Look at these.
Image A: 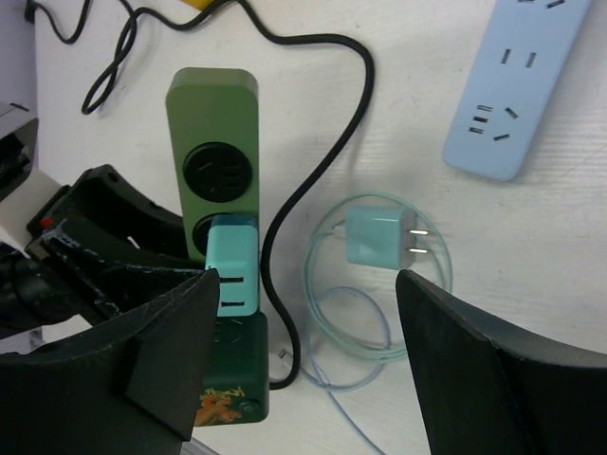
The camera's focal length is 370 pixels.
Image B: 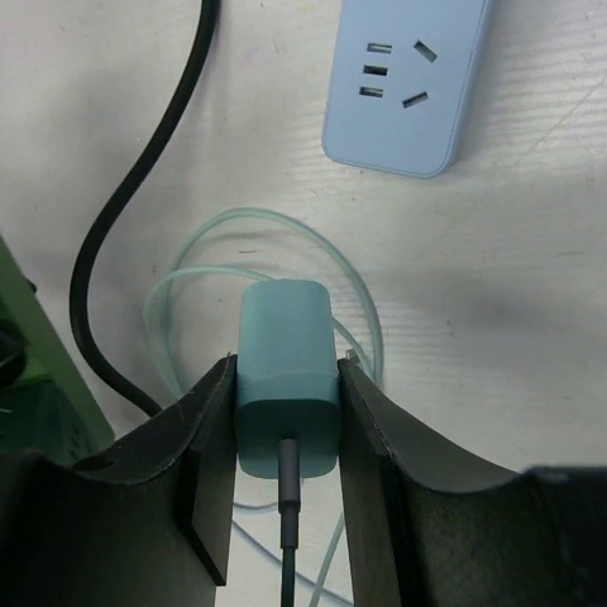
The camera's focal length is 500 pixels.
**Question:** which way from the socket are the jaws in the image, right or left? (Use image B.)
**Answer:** left

